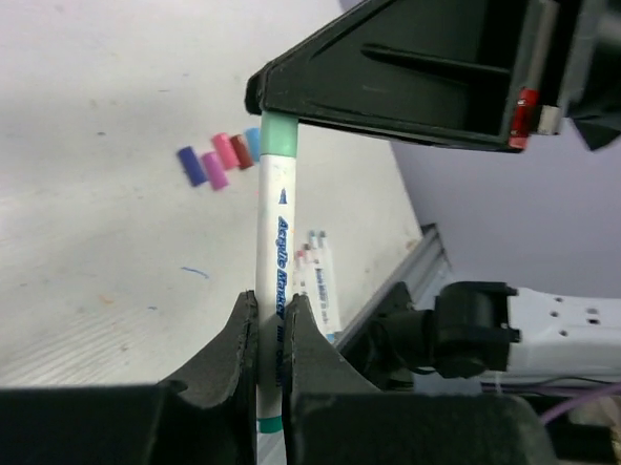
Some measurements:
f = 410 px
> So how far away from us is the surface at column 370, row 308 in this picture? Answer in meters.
0.49
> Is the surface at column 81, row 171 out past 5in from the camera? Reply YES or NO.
YES
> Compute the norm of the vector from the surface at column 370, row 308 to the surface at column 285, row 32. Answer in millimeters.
338
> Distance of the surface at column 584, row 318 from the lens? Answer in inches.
14
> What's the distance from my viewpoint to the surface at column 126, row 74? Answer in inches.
12
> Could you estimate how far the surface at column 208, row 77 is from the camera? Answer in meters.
0.36
